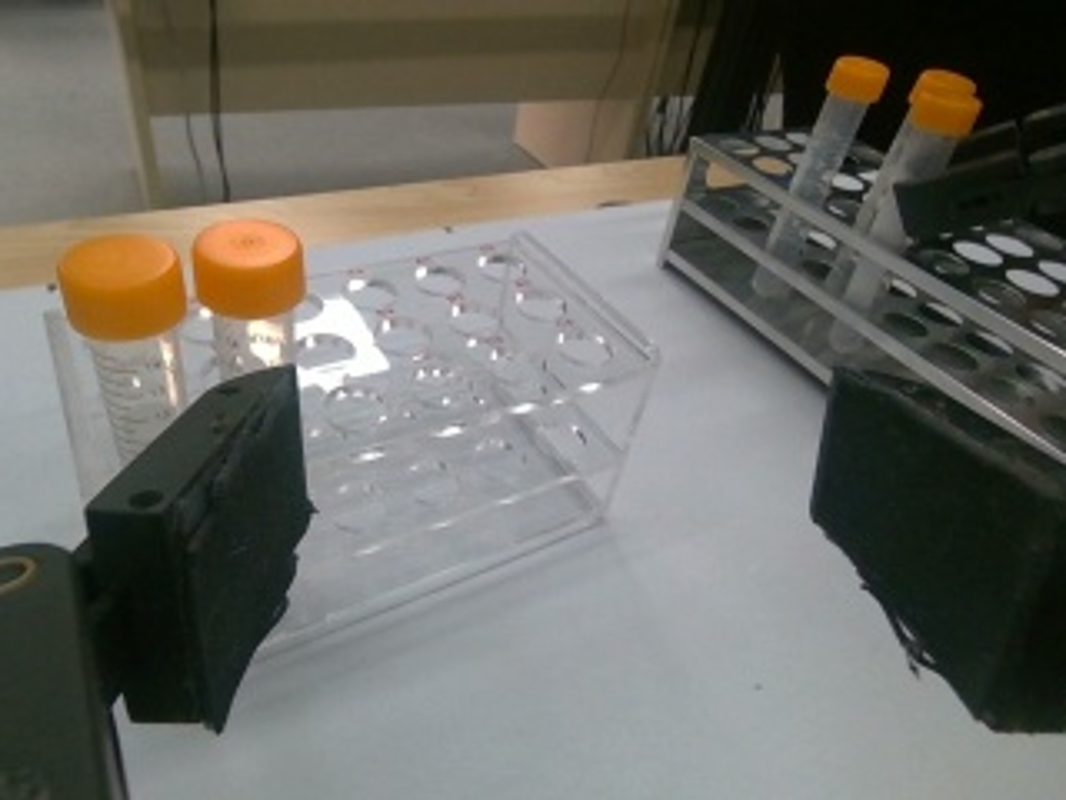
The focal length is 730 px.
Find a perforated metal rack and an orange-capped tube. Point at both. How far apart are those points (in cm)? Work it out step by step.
Perforated metal rack: at (1017, 321), depth ~ 25.2 cm
Orange-capped tube: at (248, 251), depth ~ 13.7 cm
Gap across the image ~ 23.2 cm
Depth gap = 25.2 - 13.7 = 11.5 cm
Straight-line distance = sqrt(gap across the image**2 + depth gap**2) = sqrt(23.2**2 + 11.5**2) = 25.9 cm
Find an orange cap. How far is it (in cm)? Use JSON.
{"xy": [121, 271], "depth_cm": 12.7}
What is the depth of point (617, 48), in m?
1.639
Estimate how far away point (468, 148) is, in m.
2.291
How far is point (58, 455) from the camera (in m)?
0.251
